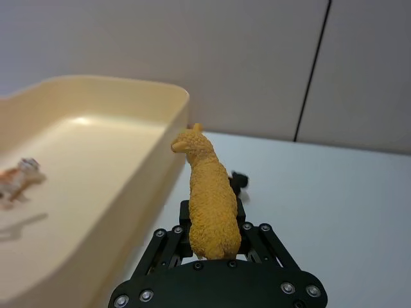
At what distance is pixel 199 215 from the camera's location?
14.3 cm

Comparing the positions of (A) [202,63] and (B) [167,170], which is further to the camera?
(A) [202,63]

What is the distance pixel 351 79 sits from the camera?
1.127 feet

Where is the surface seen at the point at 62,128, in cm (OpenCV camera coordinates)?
(-24.3, -4.4, 43.0)

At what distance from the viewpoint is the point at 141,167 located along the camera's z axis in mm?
236

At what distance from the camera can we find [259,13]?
1.055 ft

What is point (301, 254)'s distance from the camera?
253 mm

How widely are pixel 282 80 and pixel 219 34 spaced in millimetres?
110

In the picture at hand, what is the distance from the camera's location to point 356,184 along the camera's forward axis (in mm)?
337

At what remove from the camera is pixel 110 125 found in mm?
443

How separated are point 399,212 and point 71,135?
479 millimetres

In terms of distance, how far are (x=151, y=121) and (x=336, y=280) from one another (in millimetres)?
341

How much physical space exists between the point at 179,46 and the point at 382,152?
0.35m

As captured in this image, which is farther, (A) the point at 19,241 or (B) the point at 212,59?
(B) the point at 212,59

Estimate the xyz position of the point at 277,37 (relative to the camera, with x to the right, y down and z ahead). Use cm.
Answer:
(9.7, -15.5, 33.3)

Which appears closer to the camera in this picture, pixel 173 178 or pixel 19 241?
pixel 19 241

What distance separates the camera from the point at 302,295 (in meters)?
0.10
